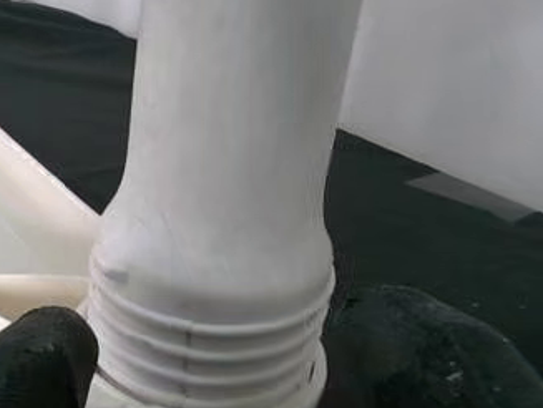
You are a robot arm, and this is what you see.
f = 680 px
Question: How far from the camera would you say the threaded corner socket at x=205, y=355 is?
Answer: About 14.3 cm.

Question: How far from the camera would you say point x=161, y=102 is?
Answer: About 13.7 cm.

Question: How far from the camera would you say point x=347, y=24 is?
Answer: About 13.9 cm.

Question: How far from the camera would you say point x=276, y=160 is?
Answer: About 13.9 cm.

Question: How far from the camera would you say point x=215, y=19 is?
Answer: About 12.8 cm.

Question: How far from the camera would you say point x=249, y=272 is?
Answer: About 14.1 cm.

